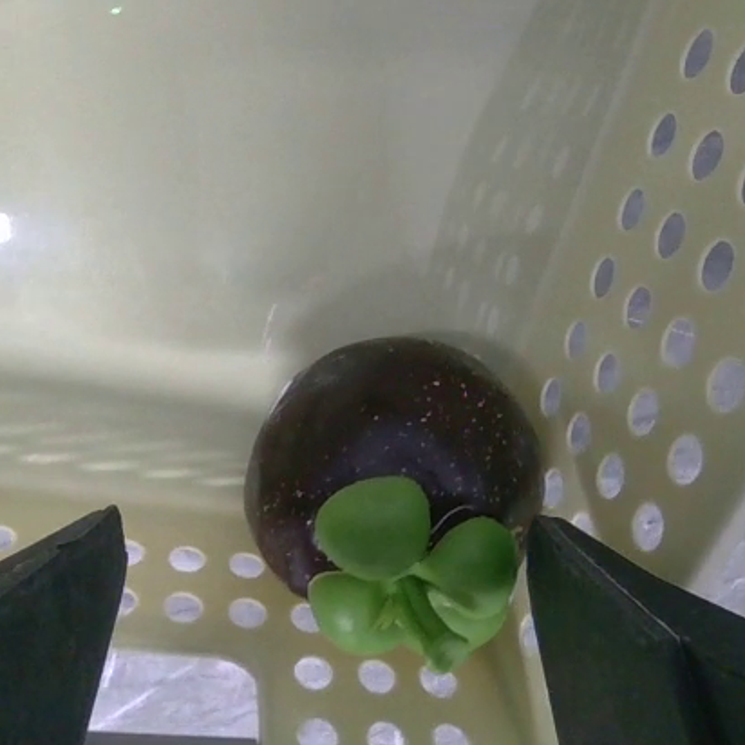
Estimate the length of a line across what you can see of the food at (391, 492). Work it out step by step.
Real span ≈ 6.4 cm
Edge pixels: (344, 650), (436, 342)
Span in pixels = sqrt((436 - 344)^2 + (650 - 342)^2) = 321 px
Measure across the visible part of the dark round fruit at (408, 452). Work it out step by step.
Real span ≈ 6.0 cm
Edge pixels: (247, 487), (532, 426)
Span in pixels = sqrt((532 - 247)^2 + (487 - 426)^2) = 291 px
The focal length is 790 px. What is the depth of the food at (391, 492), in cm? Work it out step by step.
Distance = focal length * real span / span in pixels = 790 * 6.4 / 321 = 15.8 cm
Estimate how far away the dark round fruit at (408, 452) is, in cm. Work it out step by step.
Distance = focal length * real span / span in pixels = 790 * 6.0 / 291 = 16.3 cm
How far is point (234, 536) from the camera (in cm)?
20.0
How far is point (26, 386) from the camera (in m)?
0.184
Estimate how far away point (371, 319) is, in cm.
18.6
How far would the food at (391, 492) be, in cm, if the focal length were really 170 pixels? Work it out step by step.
Distance = focal length * real span / span in pixels = 170 * 6.4 / 321 = 3.4 cm
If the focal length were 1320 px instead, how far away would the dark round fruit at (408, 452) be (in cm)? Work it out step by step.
Distance = focal length * real span / span in pixels = 1320 * 6.0 / 291 = 27.2 cm
